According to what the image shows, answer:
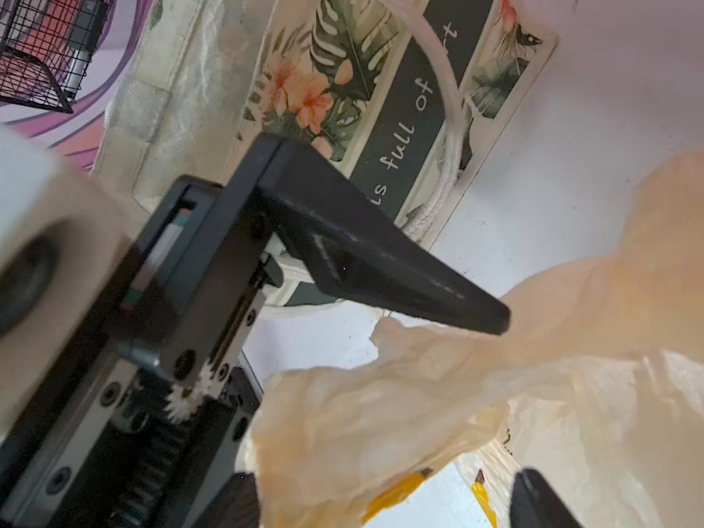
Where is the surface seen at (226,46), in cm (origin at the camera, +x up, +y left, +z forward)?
(15.8, 9.6, 36.2)

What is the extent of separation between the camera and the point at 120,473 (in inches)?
5.81

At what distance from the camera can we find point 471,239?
16.27 inches

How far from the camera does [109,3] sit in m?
0.432

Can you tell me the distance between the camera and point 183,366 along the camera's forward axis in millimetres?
133

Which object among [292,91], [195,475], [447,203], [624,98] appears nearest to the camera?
[195,475]

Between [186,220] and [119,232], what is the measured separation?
2.05 inches

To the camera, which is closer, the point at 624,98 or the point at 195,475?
the point at 195,475

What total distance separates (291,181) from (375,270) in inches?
1.73

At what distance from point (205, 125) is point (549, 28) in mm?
297

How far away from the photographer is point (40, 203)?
6.3 centimetres

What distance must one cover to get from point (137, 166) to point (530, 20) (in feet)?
1.097

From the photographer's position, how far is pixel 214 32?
0.354 meters

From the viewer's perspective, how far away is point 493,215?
1.316ft

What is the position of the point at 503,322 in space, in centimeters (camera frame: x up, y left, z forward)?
(-1.5, -4.3, 13.4)

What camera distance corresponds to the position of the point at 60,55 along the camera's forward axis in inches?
19.62

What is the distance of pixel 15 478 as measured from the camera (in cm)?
11.8

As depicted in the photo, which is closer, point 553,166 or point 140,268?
point 140,268

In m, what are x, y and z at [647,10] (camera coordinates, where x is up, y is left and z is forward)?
(0.180, -0.225, 0.333)

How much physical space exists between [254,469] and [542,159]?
0.332 metres

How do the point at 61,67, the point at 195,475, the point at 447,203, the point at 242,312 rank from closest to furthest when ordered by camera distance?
the point at 195,475, the point at 242,312, the point at 447,203, the point at 61,67

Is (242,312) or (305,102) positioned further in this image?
(305,102)
